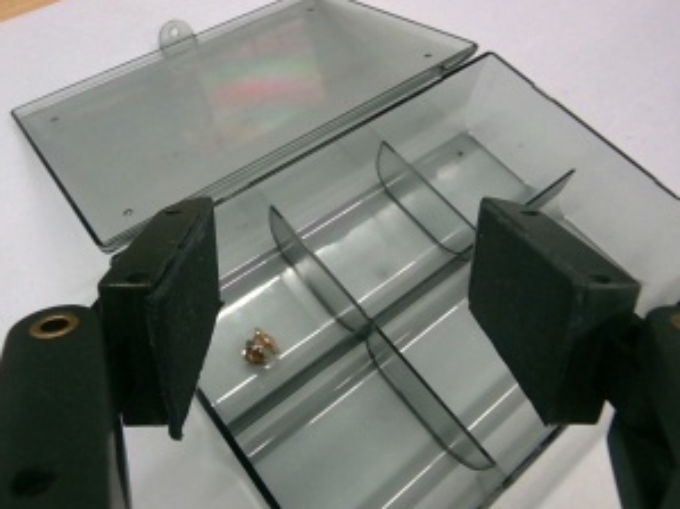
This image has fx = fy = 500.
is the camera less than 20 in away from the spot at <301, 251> yep
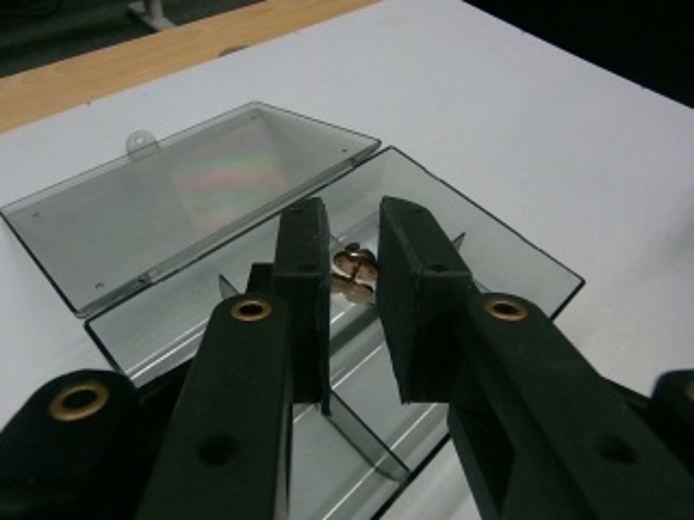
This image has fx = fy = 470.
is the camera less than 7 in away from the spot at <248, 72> nope
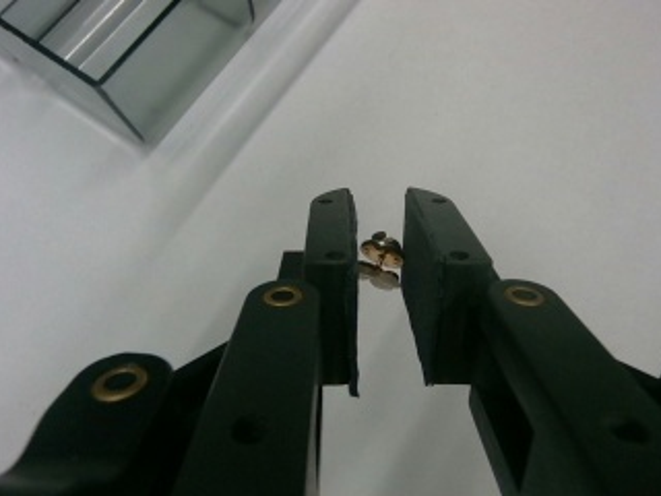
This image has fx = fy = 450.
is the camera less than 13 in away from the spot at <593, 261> yep
